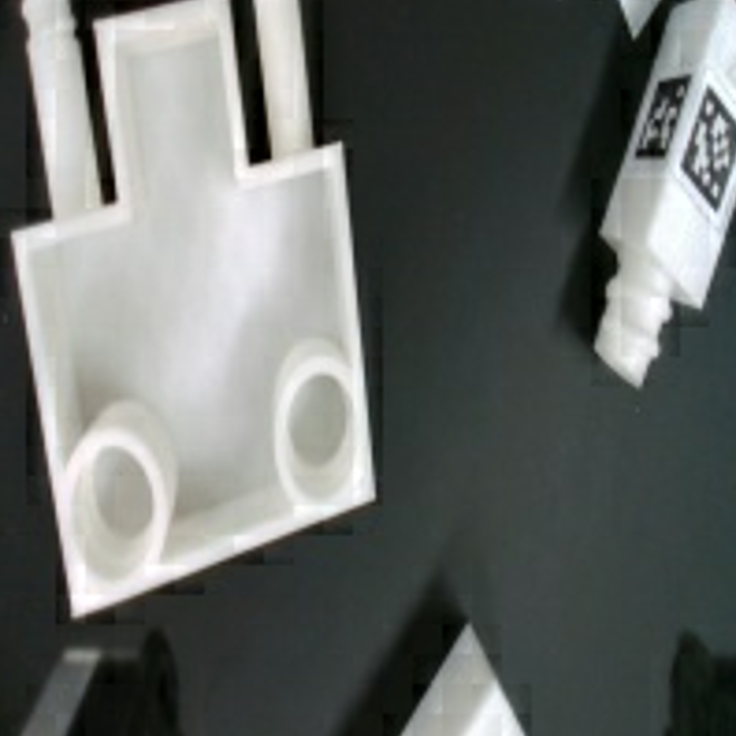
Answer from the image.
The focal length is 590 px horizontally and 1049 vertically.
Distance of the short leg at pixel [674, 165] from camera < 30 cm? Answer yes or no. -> yes
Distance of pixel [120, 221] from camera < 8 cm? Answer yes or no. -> no
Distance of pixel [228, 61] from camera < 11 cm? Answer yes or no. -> no
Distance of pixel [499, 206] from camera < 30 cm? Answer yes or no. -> yes
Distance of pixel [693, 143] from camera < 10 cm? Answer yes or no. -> no
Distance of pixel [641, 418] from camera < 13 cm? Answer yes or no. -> no
